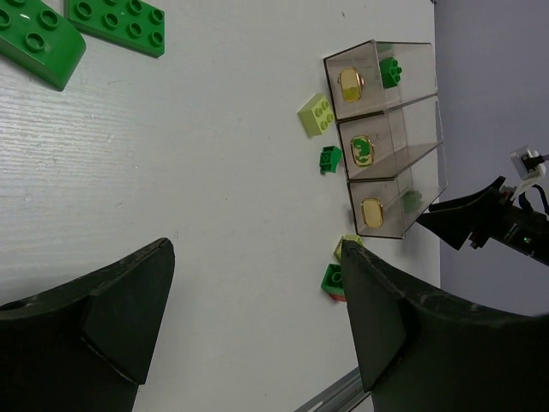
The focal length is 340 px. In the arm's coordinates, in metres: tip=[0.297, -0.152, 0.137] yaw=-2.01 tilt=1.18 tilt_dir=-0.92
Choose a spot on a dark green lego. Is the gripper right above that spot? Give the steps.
Dark green lego: at (129, 23)
Spot straight below the gripper: (125, 242)
Offset right in the picture ≈ -0.011 m
Offset up in the picture ≈ 0.147 m
Picture right, in the arm's axes = (cos(yaw), sin(yaw)) = (cos(-2.01), sin(-2.01)) = (-0.425, -0.905)
Picture up, in the arm's axes = (-sin(yaw), cos(yaw)) = (0.905, -0.425)
Move = offset right × picture right + offset up × picture up = -0.011 × (-0.425, -0.905) + 0.147 × (0.905, -0.425) = (0.138, -0.053) m
Goal = tip + move = (0.297, -0.152) + (0.138, -0.053) = (0.435, -0.205) m
Length of the move = √(0.138² + (-0.053)²) = 0.148 m
Lined up (within 0.02 m)? 0.148 ≥ 0.02, so no
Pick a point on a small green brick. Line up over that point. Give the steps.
Small green brick: at (315, 115)
Spot straight below the gripper: (125, 242)
Offset right in the picture ≈ 0.192 m
Offset up in the picture ≈ 0.135 m
Picture right, in the arm's axes = (cos(yaw), sin(yaw)) = (cos(-2.01), sin(-2.01)) = (-0.425, -0.905)
Picture up, in the arm's axes = (-sin(yaw), cos(yaw)) = (0.905, -0.425)
Move = offset right × picture right + offset up × picture up = 0.192 × (-0.425, -0.905) + 0.135 × (0.905, -0.425) = (0.041, -0.231) m
Goal = tip + move = (0.297, -0.152) + (0.041, -0.231) = (0.338, -0.383) m
Length of the move = √(0.041² + (-0.231)²) = 0.235 m
Lined up before moving (within 0.02 m)? 0.235 ≥ 0.02, so no
